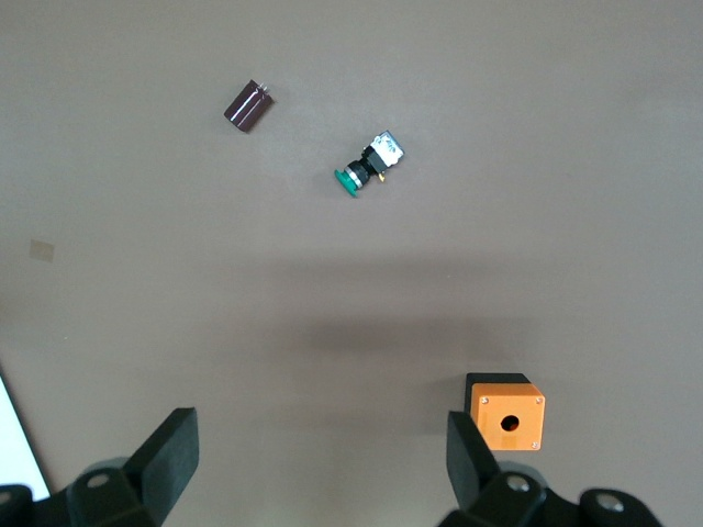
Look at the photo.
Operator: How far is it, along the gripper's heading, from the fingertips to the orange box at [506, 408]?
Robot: about 319 mm
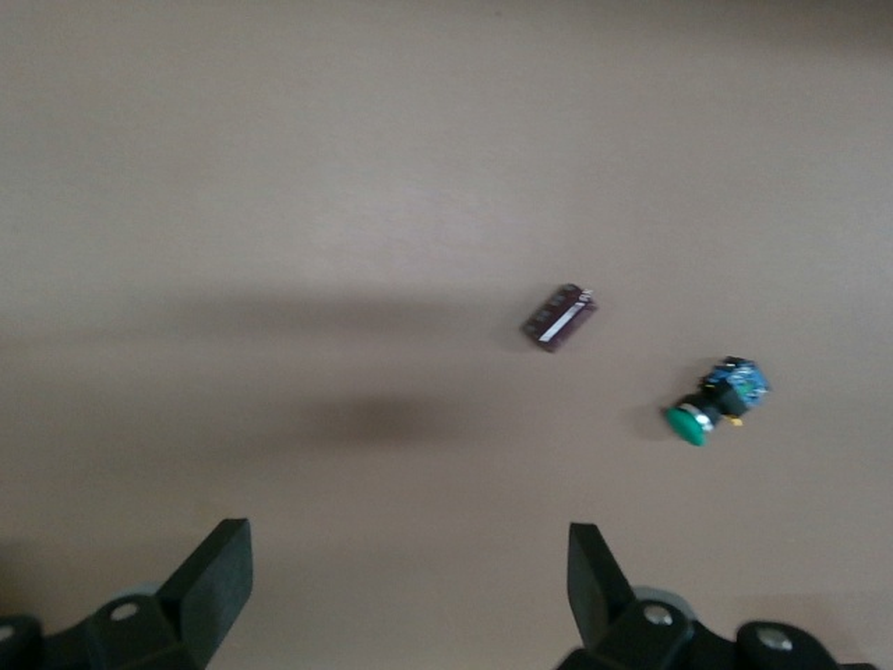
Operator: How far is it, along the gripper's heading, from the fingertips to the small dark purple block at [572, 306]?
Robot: about 258 mm
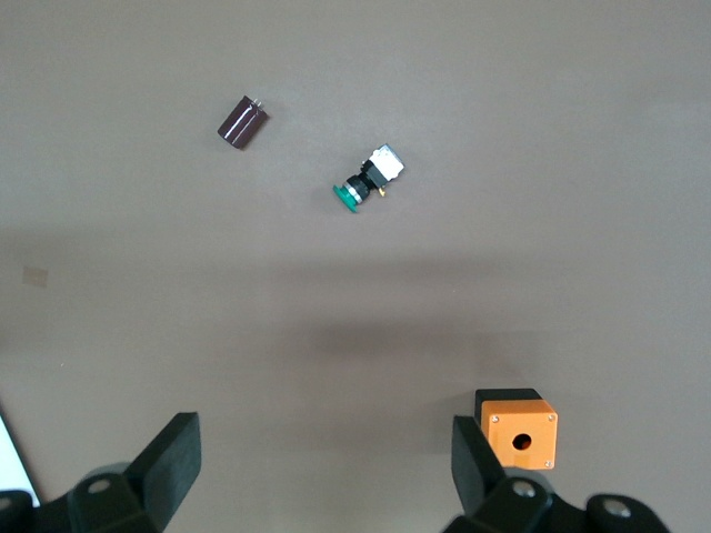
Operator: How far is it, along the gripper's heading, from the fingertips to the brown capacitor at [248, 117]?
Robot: about 325 mm
